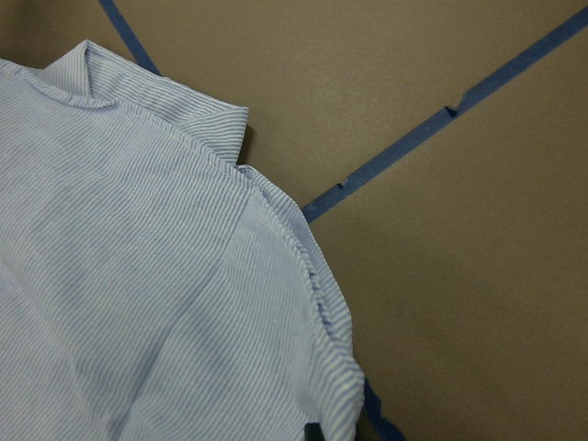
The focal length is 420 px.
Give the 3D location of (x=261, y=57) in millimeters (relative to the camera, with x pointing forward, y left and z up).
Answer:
(283, 23, 108)

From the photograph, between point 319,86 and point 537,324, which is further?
point 319,86

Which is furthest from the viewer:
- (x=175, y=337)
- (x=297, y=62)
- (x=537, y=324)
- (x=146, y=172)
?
(x=297, y=62)

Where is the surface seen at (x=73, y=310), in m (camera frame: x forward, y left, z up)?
(0.227, 0.119, -0.049)

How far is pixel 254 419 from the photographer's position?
193 mm

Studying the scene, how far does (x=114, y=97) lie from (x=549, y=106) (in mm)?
275

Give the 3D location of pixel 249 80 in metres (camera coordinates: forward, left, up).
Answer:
(0.279, 0.030, 0.091)

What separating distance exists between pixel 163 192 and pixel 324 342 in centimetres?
13.2

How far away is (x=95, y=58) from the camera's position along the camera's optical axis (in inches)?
12.64

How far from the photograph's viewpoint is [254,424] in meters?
0.192

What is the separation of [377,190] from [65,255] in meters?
0.175

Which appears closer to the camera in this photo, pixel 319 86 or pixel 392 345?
pixel 392 345

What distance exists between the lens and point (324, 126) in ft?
0.814

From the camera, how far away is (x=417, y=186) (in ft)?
0.724

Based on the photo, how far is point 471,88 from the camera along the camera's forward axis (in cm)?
23.3

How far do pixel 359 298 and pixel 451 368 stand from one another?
0.051m

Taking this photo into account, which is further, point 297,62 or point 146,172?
point 297,62

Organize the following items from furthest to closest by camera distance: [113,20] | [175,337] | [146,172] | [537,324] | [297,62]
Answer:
[113,20] → [297,62] → [146,172] → [175,337] → [537,324]

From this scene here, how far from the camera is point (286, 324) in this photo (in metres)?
0.199

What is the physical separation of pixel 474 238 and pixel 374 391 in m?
0.087

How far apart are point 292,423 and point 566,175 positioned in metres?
0.175

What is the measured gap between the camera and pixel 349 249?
21.9cm

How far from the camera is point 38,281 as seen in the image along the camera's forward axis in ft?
0.772
